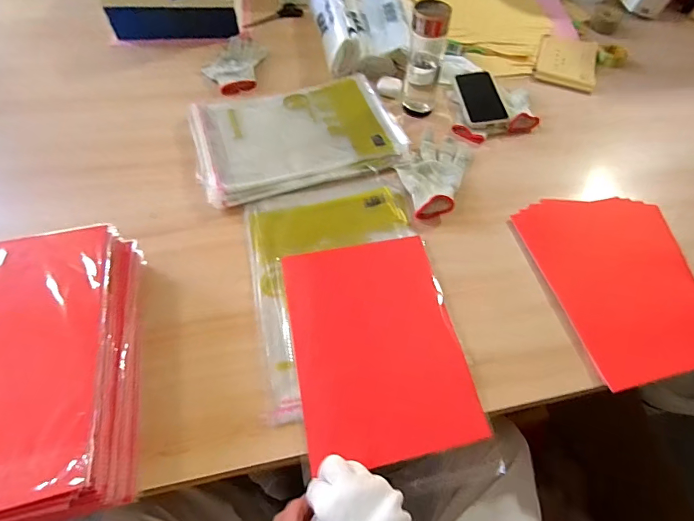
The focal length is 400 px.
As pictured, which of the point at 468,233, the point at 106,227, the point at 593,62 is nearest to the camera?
the point at 106,227

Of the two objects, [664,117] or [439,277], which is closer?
[439,277]

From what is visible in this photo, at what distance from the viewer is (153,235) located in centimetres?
61.4

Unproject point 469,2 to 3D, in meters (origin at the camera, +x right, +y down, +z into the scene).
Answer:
(0.320, -0.667, 1.002)

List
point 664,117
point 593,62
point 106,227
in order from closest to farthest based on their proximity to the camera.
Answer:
point 106,227 < point 664,117 < point 593,62

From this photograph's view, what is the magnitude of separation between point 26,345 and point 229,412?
21.5 cm

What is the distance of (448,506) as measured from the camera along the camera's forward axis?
0.517m

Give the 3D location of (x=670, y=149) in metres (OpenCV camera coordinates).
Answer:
(0.658, -0.225, 0.749)

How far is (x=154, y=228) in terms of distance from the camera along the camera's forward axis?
0.623 meters

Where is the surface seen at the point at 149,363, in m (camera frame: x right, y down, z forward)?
(-0.232, 0.122, 0.499)

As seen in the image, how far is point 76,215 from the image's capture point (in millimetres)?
665

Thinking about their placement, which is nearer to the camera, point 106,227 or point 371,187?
point 106,227

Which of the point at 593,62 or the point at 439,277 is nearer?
the point at 439,277

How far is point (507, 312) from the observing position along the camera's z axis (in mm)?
529

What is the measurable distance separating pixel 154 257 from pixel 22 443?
0.268 m

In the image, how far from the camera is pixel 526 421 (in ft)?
3.708

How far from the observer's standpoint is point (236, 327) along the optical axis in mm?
528

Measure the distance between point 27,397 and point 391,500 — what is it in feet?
1.172

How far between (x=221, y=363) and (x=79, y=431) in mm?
150

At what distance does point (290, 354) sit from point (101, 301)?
0.709ft

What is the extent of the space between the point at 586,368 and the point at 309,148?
0.550 m

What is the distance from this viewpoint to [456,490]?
1.721ft

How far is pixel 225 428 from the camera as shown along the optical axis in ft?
1.519
